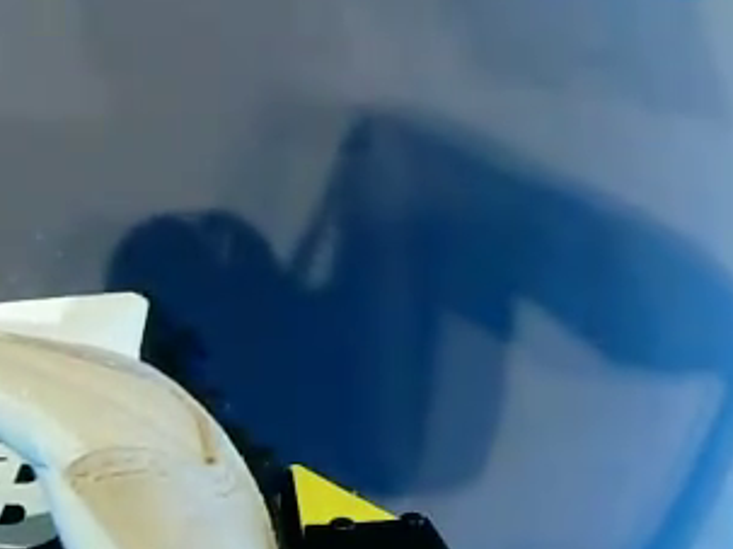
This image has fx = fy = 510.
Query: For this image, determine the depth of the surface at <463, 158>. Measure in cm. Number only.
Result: 24.9
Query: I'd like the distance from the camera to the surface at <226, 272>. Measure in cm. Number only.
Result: 19.8
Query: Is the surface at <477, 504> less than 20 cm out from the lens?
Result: No.
